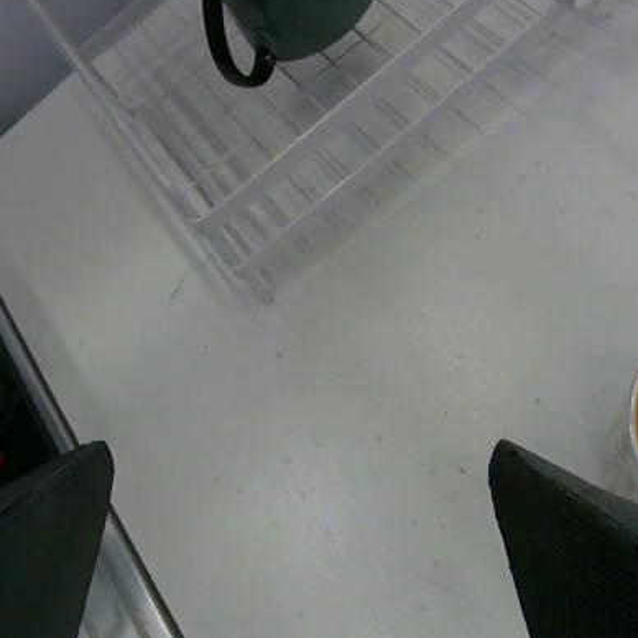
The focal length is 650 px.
Q: Right or left: which way to slide the gripper toward the dish rack seen at x=324, y=129?
A: Right
Q: How far ahead of your fingertips is the dish rack seen at x=324, y=129, counting only the way the gripper faces?
A: About 225 millimeters
Q: Compute the distance between the fingertips and the dark grey mug seen at x=291, y=9.
A: About 302 millimeters
